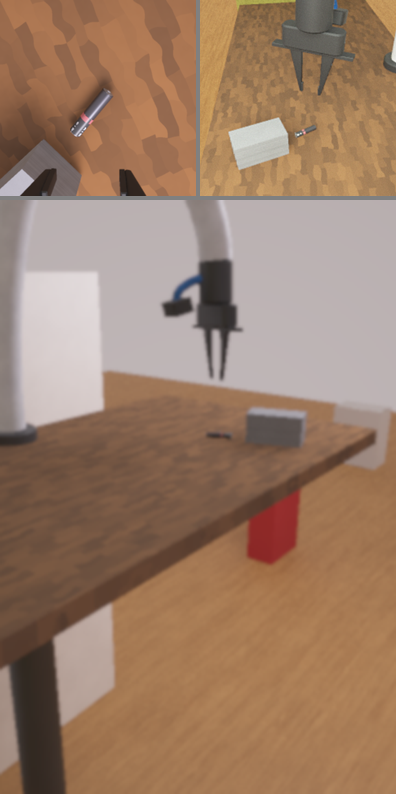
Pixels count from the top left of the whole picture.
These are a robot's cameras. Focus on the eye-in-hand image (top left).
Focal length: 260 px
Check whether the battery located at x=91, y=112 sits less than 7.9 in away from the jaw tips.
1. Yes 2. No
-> 1.
